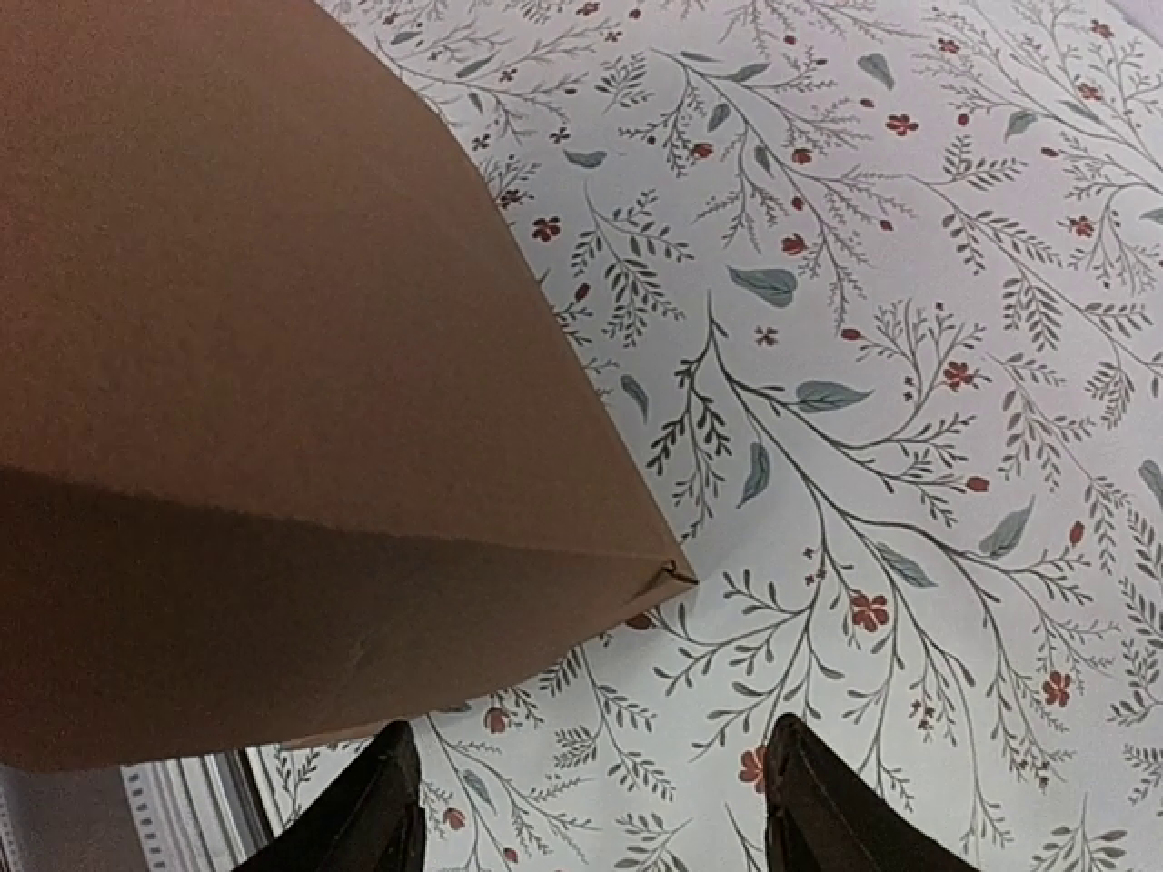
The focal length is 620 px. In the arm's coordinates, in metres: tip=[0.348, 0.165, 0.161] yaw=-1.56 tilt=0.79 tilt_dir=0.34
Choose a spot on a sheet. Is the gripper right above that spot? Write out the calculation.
Sheet: pixel (838, 237)
Going straight down, the gripper lands at: (710, 671)
Error right in the picture ≈ 0.077 m
Error up in the picture ≈ 0.186 m
Picture right, in the arm's axes = (cos(yaw), sin(yaw)) = (cos(-1.56), sin(-1.56)) = (0.011, -1.000)
Picture up, in the arm's axes = (-sin(yaw), cos(yaw)) = (1.000, 0.011)
Move = error right × picture right + error up × picture up = 0.077 × (0.011, -1.000) + 0.186 × (1.000, 0.011) = (0.187, -0.075) m
New position = tip + move = (0.348, 0.165) + (0.187, -0.075) = (0.535, 0.090) m
Length of the move = √(0.187² + (-0.075)²) = 0.201 m
Lined up (within 0.02 m)? 0.201 ≥ 0.02, so no
